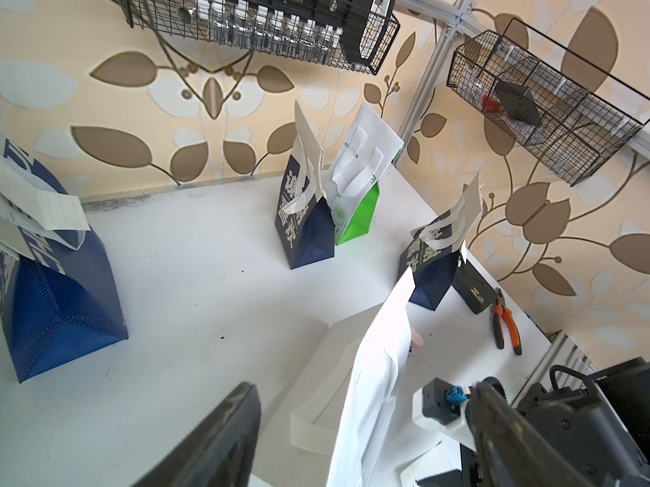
| axial distance tip to the lined cream receipt slip | 22.6 cm |
| the lined cream receipt slip sideways correction | 34.8 cm to the left |
